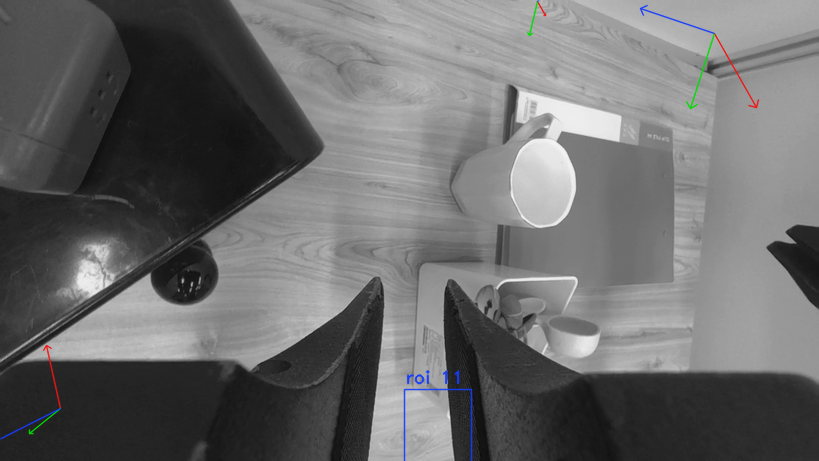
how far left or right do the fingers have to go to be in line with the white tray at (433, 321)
0.7 inches to the right
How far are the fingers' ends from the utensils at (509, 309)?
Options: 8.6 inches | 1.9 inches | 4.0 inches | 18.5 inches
8.6 inches
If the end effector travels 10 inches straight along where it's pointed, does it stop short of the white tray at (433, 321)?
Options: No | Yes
No
